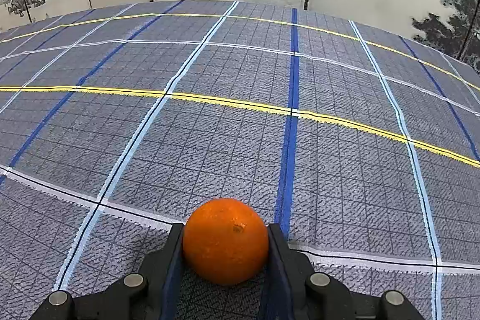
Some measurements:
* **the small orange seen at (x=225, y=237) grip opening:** 1.5 inches
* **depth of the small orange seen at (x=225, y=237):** 3.9 inches
